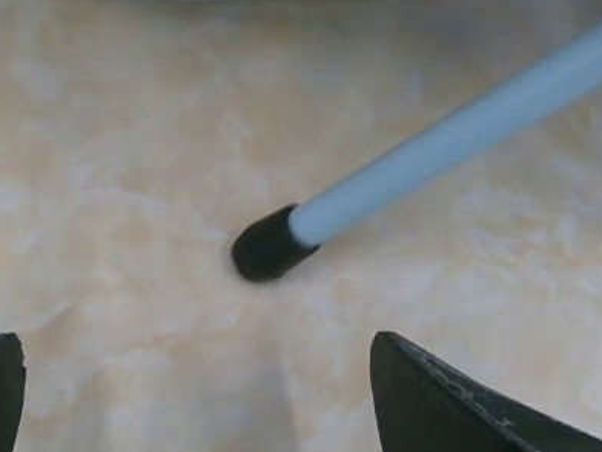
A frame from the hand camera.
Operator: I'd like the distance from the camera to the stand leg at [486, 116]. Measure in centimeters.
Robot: 17.4
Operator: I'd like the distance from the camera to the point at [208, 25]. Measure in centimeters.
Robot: 28.4
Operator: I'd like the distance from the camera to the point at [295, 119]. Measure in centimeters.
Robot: 26.5
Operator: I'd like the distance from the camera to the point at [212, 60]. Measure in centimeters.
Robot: 27.3
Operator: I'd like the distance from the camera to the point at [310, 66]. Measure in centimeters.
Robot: 28.2
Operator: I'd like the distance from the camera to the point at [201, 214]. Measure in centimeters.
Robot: 23.3
